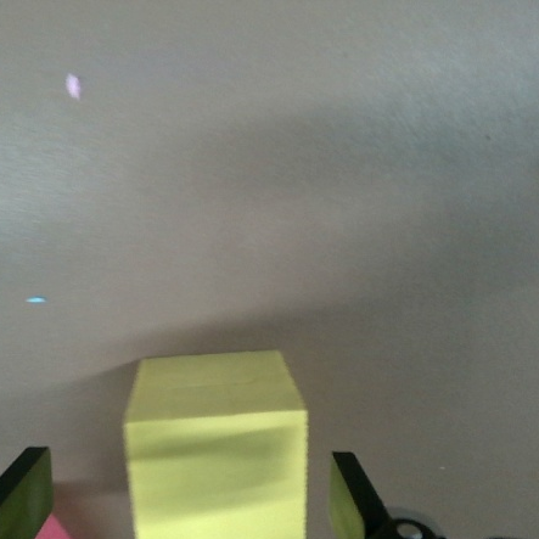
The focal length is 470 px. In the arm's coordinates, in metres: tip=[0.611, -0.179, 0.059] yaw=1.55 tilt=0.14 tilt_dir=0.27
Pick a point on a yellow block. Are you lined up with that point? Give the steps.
Yellow block: pixel (213, 454)
Spot straight below the gripper: (190, 469)
Gap right in the image ~ 0.009 m
Gap up in the image ~ 0.005 m
Image right, in the arm's axes = (cos(yaw), sin(yaw)) = (cos(1.55), sin(1.55)) = (0.021, 1.000)
Image up, in the arm's axes = (-sin(yaw), cos(yaw)) = (-1.000, 0.021)
Move = gap right * image right + gap up * image up = 0.009 * (0.021, 1.000) + 0.005 * (-1.000, 0.021) = (-0.005, 0.009) m
Target = tip + move = (0.611, -0.179) + (-0.005, 0.009) = (0.606, -0.170) m
Length of the move = sqrt((-0.005)**2 + 0.009**2) = 0.010 m
Lined up (within 0.02 m)? 0.010 < 0.02, so yes
